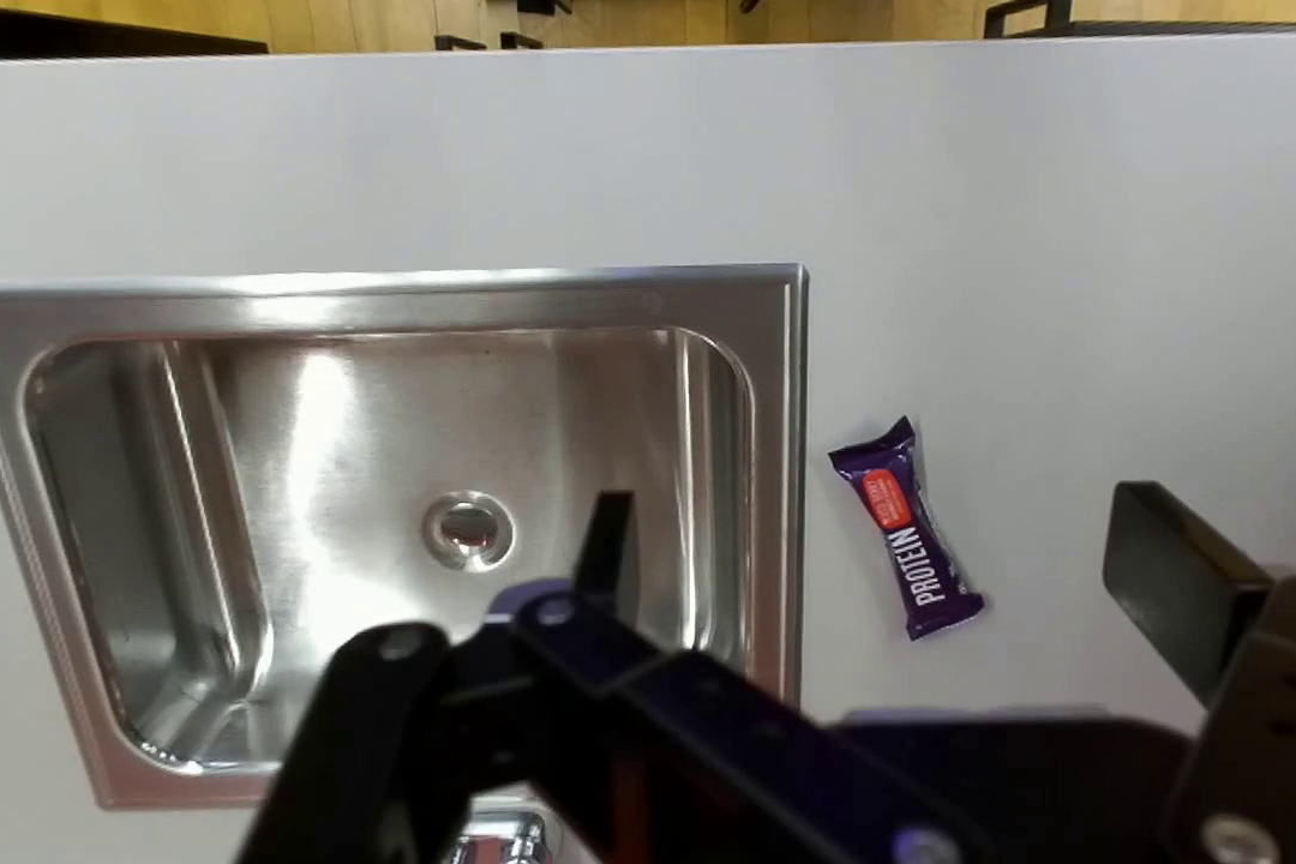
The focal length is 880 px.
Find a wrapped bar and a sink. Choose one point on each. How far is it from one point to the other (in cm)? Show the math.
Wrapped bar: at (907, 529), depth ≈ 51.1 cm
Sink: at (778, 480), depth ≈ 52.7 cm
Difference in the image plane ≈ 7.9 cm
Depth difference = 52.7 − 51.1 = 1.6 cm
Total distance = √(difference in the image plane² + depth difference²) = √(7.9² + 1.6²) = 8.1 cm
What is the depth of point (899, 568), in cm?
52.2
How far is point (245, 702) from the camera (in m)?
0.65
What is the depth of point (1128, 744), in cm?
8.9
